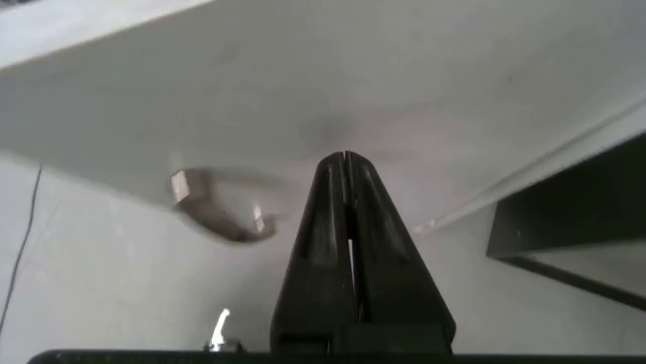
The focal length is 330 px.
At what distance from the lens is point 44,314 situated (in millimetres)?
908

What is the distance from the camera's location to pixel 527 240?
2.109 ft

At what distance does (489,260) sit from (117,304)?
3.223 feet

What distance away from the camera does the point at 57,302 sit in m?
0.910

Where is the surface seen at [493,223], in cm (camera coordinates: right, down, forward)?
(43.8, 11.0, 83.3)

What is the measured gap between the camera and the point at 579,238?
0.494 metres

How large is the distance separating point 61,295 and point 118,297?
0.173 metres

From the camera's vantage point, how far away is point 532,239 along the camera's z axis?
62.9cm

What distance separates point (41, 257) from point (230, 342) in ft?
1.993

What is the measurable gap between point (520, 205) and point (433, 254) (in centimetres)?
23.0

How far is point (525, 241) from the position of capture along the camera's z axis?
650 mm

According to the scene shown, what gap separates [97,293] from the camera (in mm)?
900

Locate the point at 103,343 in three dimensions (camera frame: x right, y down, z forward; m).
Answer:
(-0.585, 0.439, 0.883)

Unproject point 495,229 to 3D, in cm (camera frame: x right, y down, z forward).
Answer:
(43.1, 11.9, 81.0)

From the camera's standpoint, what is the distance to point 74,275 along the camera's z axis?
0.915 meters

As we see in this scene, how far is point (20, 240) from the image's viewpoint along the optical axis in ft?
3.152
